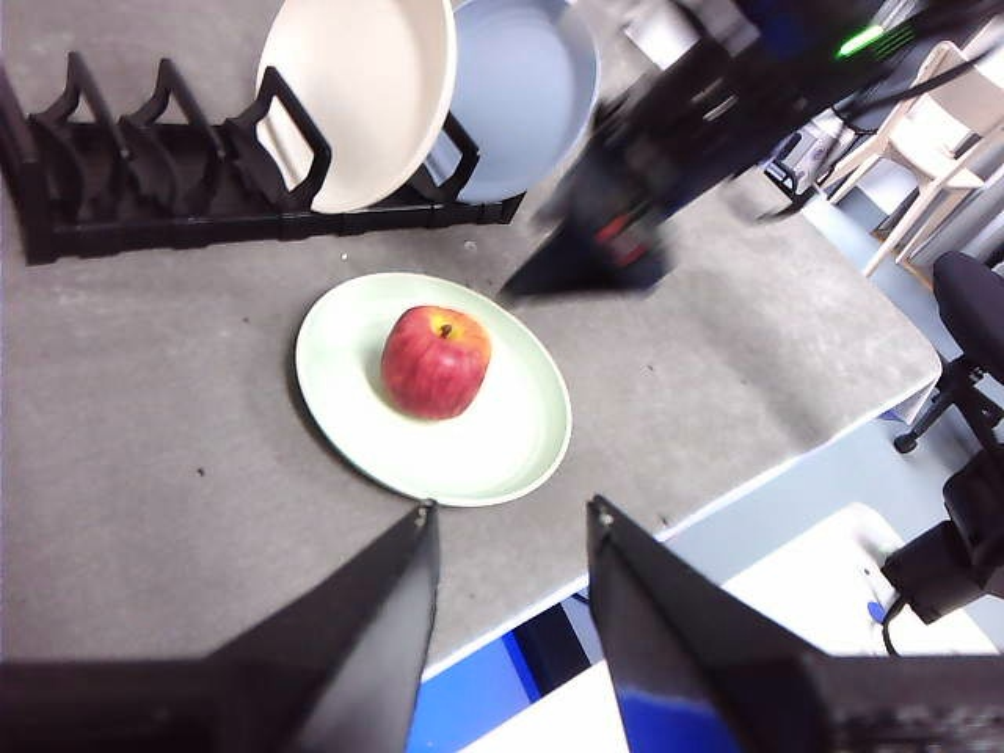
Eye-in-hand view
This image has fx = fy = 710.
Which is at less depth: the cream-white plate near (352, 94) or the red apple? The red apple is closest.
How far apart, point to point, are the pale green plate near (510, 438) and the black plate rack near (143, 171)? It comes to 12.5 inches.
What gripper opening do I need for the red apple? About 2.7 inches, judging by the image.
